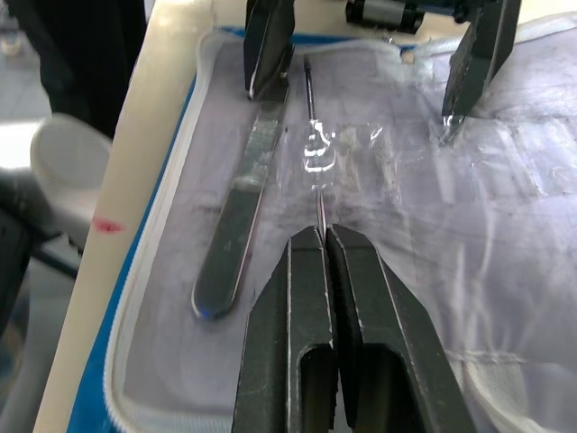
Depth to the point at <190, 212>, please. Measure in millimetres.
105 mm.
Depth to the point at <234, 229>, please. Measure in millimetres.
103 mm.
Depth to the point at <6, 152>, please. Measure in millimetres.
232 mm.
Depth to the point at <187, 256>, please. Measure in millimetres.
97 mm.
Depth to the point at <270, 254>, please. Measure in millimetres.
100 mm.
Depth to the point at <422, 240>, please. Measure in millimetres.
103 mm.
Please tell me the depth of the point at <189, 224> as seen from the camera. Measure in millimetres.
103 mm.
